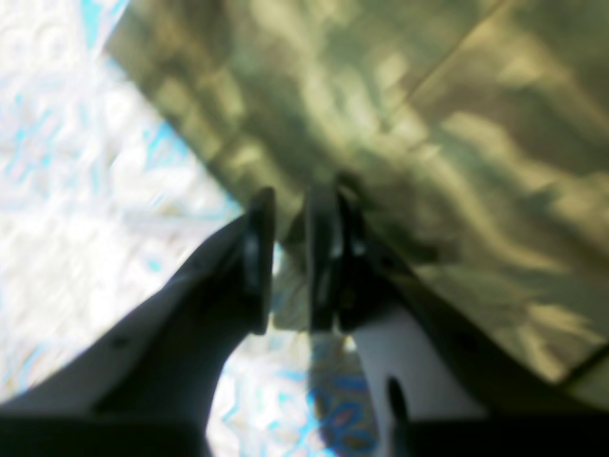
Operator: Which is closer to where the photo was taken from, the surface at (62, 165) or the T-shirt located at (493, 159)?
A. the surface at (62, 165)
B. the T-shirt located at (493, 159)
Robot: B. the T-shirt located at (493, 159)
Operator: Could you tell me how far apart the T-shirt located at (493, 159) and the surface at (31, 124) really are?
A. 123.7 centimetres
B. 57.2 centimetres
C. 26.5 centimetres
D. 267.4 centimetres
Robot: C. 26.5 centimetres
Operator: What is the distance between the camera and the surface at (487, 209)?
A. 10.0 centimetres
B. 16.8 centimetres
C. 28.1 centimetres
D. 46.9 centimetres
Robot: B. 16.8 centimetres
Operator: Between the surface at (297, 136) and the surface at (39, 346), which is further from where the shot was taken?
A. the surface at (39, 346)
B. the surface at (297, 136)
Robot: A. the surface at (39, 346)
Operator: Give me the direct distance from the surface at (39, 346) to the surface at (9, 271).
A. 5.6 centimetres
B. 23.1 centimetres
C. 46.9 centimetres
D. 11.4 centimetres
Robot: A. 5.6 centimetres
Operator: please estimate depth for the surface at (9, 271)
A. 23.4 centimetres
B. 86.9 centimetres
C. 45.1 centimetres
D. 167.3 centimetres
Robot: A. 23.4 centimetres
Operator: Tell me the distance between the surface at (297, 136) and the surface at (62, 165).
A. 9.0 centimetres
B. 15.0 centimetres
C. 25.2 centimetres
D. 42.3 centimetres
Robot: B. 15.0 centimetres
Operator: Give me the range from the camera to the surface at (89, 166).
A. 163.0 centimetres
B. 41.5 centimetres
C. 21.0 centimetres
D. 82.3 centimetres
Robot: C. 21.0 centimetres
